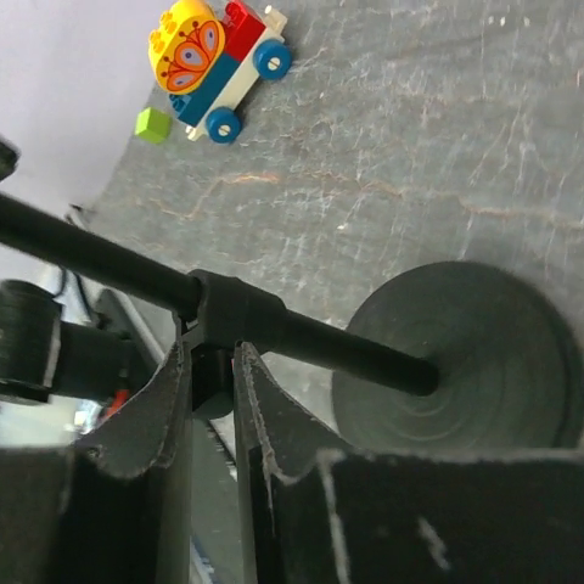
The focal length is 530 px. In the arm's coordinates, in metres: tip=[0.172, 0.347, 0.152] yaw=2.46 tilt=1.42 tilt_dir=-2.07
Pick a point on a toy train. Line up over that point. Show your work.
Toy train: pixel (211, 55)
Where the gripper would land: (217, 353)
Error right in the picture: about -0.102 m
Error up in the picture: about 0.279 m
Picture right, in the arm's axes = (cos(yaw), sin(yaw)) = (cos(2.46), sin(2.46)) = (-0.777, 0.630)
Picture up, in the arm's axes = (-sin(yaw), cos(yaw)) = (-0.630, -0.777)
Move = error right * picture right + error up * picture up = -0.102 * (-0.777, 0.630) + 0.279 * (-0.630, -0.777) = (-0.097, -0.281) m
New position = tip + move = (0.172, 0.347) + (-0.097, -0.281) = (0.075, 0.066) m
Distance to move = sqrt((-0.097)^2 + (-0.281)^2) = 0.297 m
Lined up to begin with (within 0.02 m)? 0.297 >= 0.02, so no
